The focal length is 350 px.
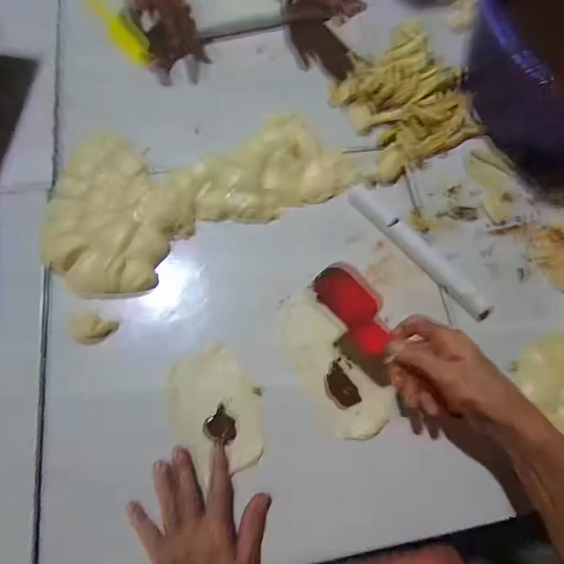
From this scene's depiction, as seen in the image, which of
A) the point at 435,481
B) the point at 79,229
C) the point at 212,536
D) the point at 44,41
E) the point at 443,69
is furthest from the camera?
the point at 44,41

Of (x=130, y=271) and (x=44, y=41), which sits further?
(x=44, y=41)

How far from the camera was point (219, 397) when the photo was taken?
1.337 feet

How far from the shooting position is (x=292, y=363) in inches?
17.08

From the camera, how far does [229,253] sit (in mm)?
466

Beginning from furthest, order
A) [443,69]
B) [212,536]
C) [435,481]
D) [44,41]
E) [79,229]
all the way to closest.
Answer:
[44,41] → [443,69] → [79,229] → [435,481] → [212,536]

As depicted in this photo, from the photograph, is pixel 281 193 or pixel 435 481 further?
pixel 281 193

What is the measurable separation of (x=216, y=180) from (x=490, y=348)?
1.376 feet

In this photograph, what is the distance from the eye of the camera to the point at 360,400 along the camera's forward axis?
0.41 meters

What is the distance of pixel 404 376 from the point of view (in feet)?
1.14

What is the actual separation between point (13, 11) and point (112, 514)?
31.78 inches

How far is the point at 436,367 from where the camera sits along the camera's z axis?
0.32 m

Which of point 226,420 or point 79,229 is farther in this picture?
point 79,229

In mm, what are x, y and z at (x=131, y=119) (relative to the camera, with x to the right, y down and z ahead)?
(-250, -270, 586)

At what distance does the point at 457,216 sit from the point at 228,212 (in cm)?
32.4

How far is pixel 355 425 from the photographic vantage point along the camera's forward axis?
40.6cm

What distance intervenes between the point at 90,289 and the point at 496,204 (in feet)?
1.83

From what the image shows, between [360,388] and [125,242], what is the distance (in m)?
0.34

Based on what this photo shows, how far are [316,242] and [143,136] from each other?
1.217ft

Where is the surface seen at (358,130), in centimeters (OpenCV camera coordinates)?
(11.7, -23.0, 53.7)

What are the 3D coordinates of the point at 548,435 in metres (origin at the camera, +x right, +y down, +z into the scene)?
(0.215, 0.124, 0.284)

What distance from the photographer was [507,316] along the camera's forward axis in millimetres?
457

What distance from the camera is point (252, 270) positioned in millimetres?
458
